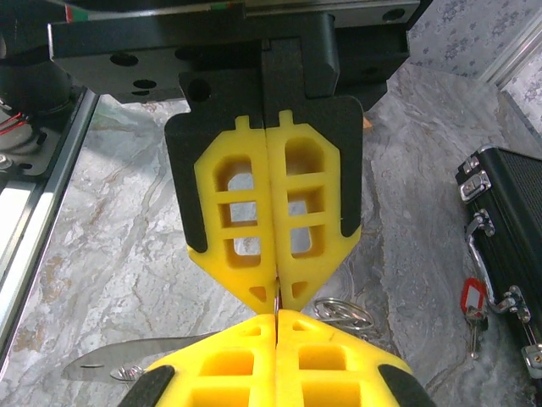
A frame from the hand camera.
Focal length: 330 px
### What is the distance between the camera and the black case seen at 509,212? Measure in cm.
35.3 centimeters.

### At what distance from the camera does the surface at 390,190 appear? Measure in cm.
41.2 centimeters.

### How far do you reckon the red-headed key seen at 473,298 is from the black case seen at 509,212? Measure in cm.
10.1 centimeters.

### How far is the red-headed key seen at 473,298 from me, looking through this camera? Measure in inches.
13.7 inches.

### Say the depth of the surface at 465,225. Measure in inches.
16.2 inches.

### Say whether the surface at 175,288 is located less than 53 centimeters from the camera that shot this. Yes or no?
Yes.

